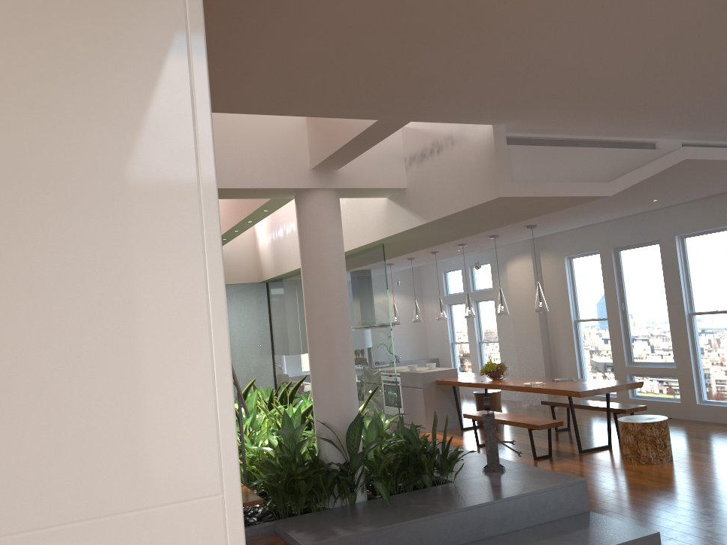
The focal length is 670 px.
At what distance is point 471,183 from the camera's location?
425 centimetres

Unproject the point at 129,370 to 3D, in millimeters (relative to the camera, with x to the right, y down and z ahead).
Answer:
(-379, 159, 1078)

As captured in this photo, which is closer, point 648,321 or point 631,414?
point 631,414

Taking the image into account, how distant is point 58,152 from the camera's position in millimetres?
1070

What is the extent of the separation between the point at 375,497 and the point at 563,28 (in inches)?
135

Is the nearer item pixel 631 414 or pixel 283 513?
pixel 283 513

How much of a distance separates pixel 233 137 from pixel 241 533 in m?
3.71

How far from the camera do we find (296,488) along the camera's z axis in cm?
444

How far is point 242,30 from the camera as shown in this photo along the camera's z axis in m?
2.46

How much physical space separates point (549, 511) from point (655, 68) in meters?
2.89

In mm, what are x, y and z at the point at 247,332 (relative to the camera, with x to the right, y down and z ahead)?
(-1539, 799, 8848)

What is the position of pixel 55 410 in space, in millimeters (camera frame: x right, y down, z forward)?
(-477, 213, 1028)

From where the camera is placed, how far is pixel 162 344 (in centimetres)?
110

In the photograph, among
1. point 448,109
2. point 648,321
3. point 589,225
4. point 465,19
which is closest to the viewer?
point 465,19

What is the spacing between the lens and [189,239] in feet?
3.74

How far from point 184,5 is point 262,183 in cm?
340

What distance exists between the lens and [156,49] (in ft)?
3.78

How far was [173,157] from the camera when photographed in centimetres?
114

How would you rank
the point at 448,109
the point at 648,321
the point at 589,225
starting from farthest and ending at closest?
the point at 589,225 → the point at 648,321 → the point at 448,109

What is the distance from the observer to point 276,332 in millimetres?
8765

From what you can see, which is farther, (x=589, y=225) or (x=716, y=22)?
(x=589, y=225)

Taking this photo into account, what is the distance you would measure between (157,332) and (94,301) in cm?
11

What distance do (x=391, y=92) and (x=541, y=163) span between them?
1.46 m
